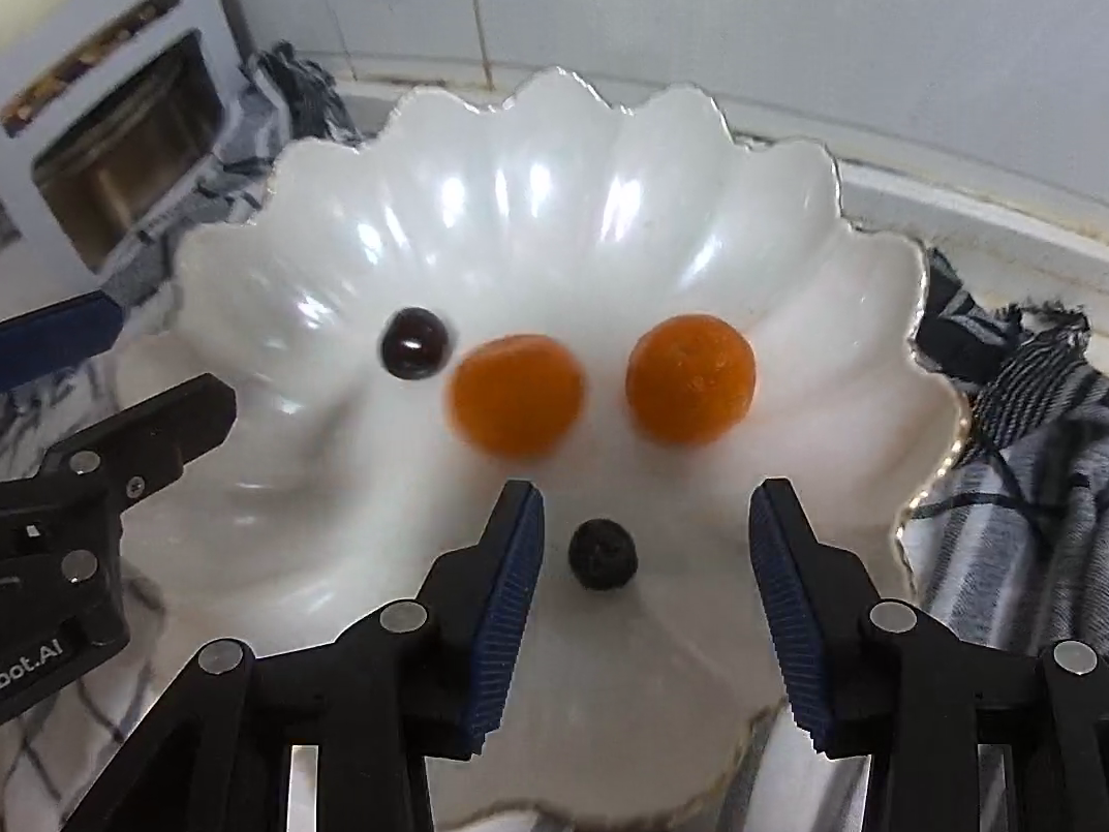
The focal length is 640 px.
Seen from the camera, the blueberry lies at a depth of 7 in.
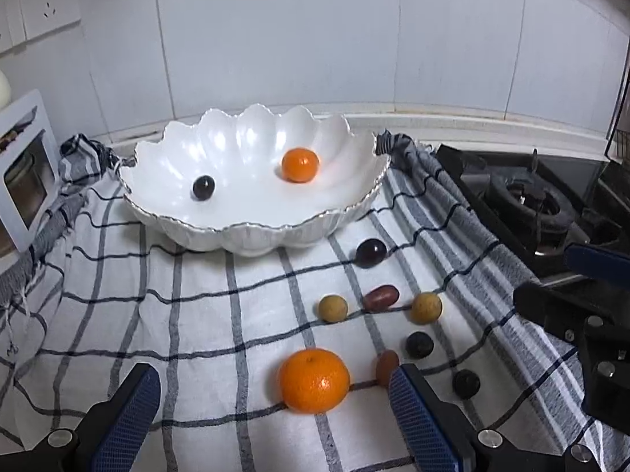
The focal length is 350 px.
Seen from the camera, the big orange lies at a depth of 8 in.
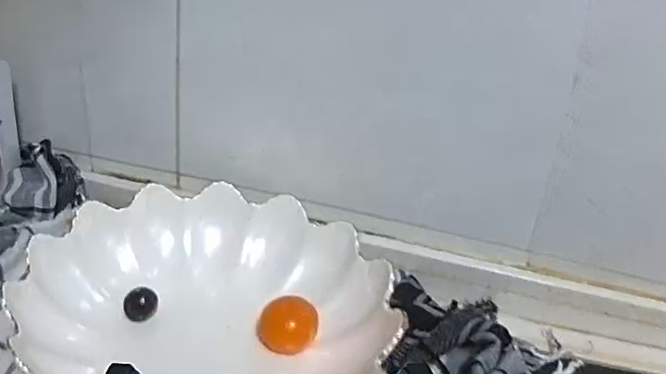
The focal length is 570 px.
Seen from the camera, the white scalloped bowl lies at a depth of 17 in.
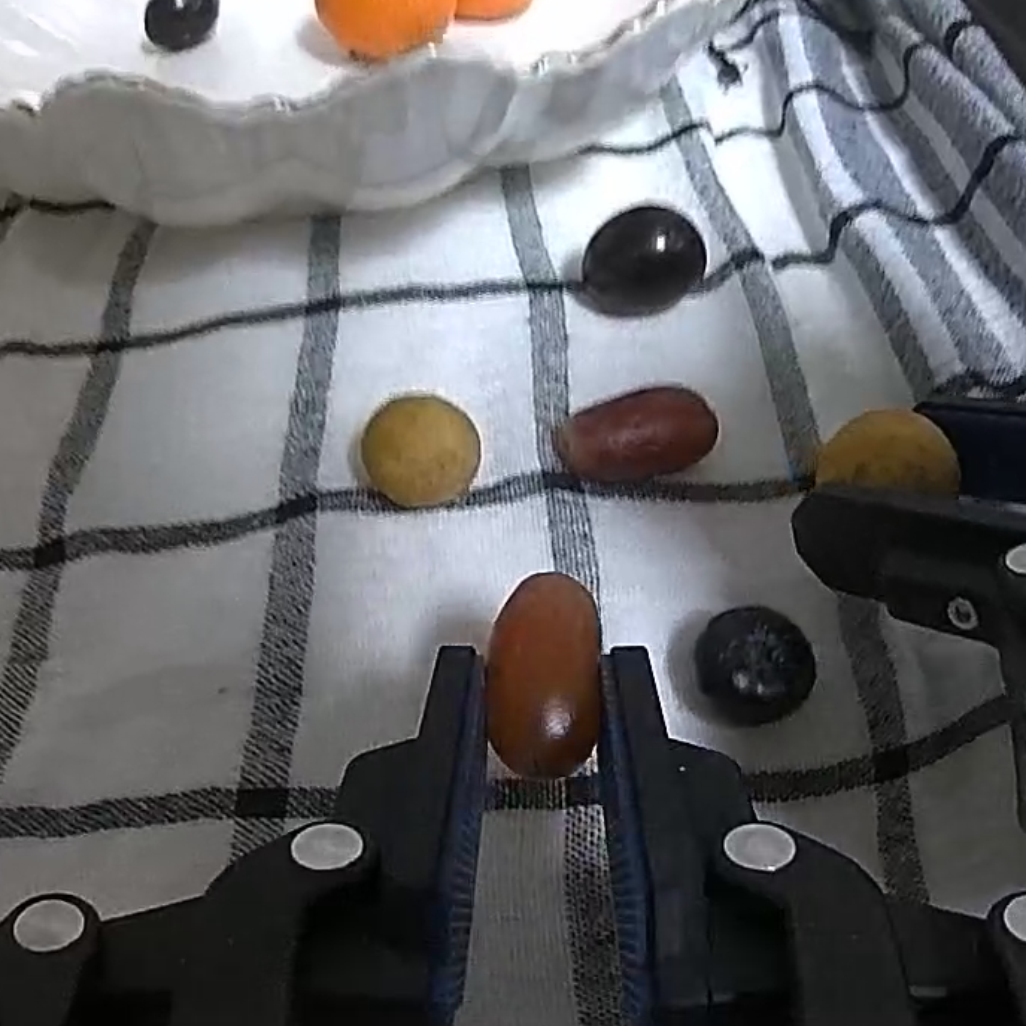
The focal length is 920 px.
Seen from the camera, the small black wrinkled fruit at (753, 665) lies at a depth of 6 in.
